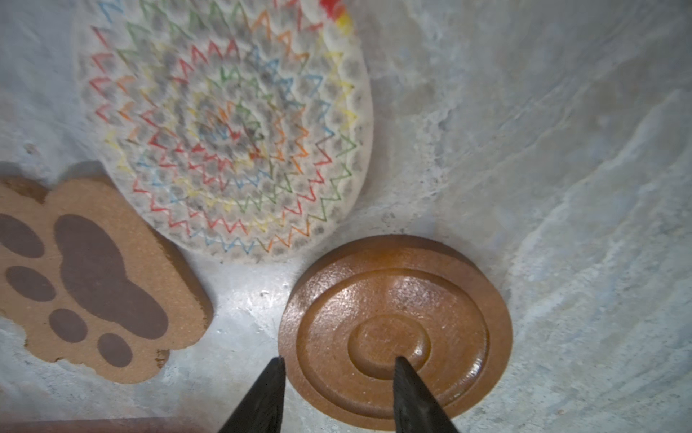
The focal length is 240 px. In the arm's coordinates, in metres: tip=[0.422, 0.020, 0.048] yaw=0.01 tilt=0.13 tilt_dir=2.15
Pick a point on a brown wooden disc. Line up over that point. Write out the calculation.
Brown wooden disc: pixel (393, 300)
Where the gripper would land: (340, 323)
Offset right in the image ~ 0.024 m
Offset up in the image ~ 0.014 m
Image right, in the arm's axes = (cos(yaw), sin(yaw)) = (cos(0.01), sin(0.01)) = (1.000, 0.010)
Image up, in the arm's axes = (-sin(yaw), cos(yaw)) = (-0.010, 1.000)
Move = offset right * image right + offset up * image up = 0.024 * (1.000, 0.010) + 0.014 * (-0.010, 1.000) = (0.024, 0.014) m
Goal = tip + move = (0.422, 0.020) + (0.024, 0.014) = (0.446, 0.034) m
Length of the move = sqrt(0.024**2 + 0.014**2) = 0.028 m
Lined up before moving (within 0.02 m)? 0.028 >= 0.02, so no
